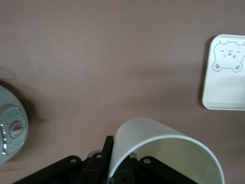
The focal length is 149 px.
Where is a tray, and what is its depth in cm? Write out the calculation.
Position in the image: (226, 88)
Opposite edges: (223, 34), (223, 109)
Size in pixels = 109 − 34 = 75 px
Physical size ≈ 22.5 cm
Depth = focal length × physical size / size in pixels = 149 × 22.5 / 75 = 44.7 cm
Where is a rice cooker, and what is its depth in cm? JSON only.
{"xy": [10, 130], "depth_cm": 34.1}
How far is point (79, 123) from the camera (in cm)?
45.3
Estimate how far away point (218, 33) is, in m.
0.425
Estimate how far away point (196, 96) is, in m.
0.457
